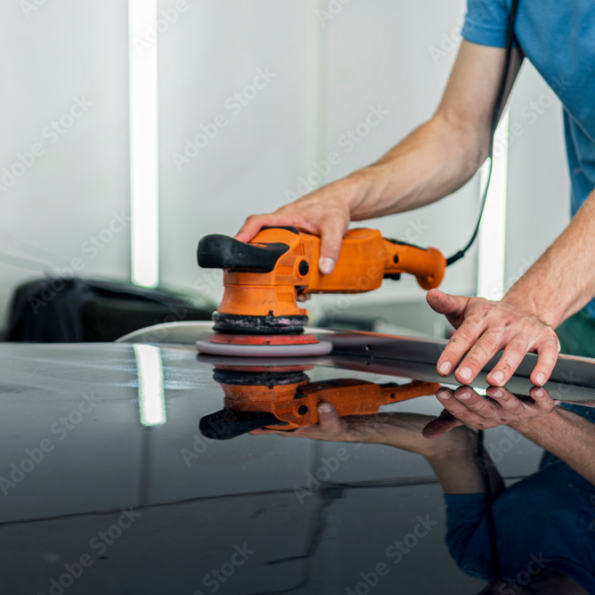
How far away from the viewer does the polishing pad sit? From where the picture was taken, the polishing pad is about 1.26 meters away.
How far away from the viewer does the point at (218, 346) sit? From where the picture was taken, the point at (218, 346) is about 1.27 meters away.
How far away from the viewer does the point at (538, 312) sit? From where the picture was taken, the point at (538, 312) is about 1.19 meters away.
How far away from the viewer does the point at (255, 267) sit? From where the picture was taken, the point at (255, 267) is about 1.28 meters away.
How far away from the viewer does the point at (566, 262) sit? From where the picture was taken, the point at (566, 262) is about 1.22 meters away.
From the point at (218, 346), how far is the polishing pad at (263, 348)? Taking depth into account, the point at (218, 346) and the polishing pad at (263, 348) are 0.05 meters apart.
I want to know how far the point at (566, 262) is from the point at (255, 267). The straight-line distance between the point at (566, 262) and the point at (255, 267) is 0.36 meters.
